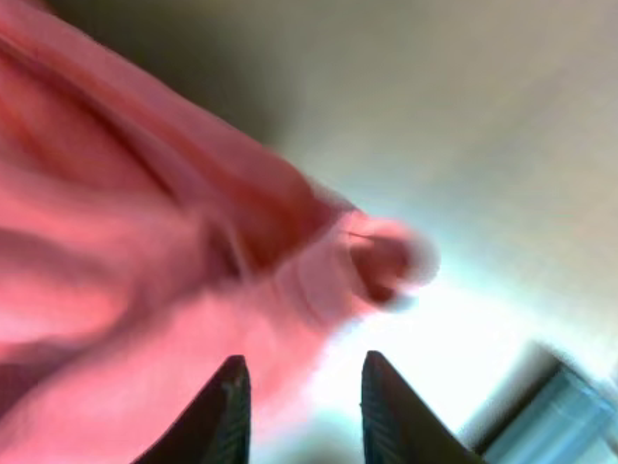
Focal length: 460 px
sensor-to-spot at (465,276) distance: 0.255 metres.
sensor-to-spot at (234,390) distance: 0.077 metres.
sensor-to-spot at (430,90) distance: 0.222 metres.
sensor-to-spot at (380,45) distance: 0.212 metres.
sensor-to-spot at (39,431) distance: 0.214 metres.
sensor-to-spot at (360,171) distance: 0.227 metres.
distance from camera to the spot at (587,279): 0.271 metres.
